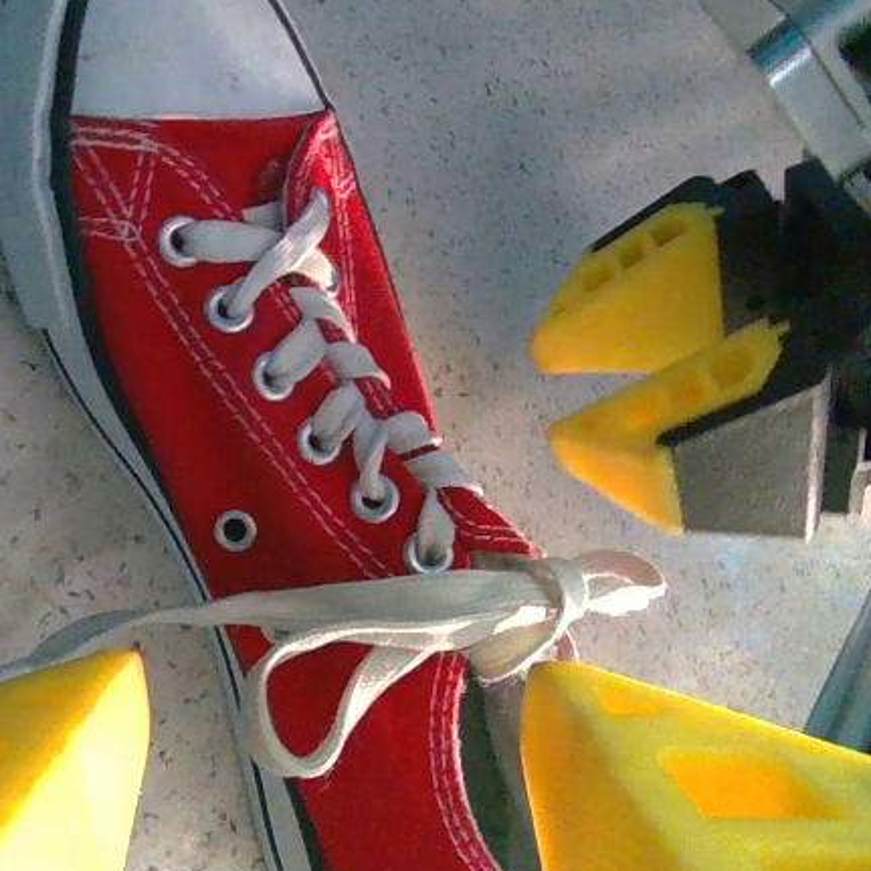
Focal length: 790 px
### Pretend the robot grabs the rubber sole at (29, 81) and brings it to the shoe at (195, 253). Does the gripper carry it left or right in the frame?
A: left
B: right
B

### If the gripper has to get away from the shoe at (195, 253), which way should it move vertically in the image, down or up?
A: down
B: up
A

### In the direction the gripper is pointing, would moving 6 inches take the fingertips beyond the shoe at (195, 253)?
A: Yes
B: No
A

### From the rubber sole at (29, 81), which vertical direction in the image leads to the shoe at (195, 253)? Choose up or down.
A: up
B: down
B

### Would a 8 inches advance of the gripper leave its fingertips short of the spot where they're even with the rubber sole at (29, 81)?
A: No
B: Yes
A

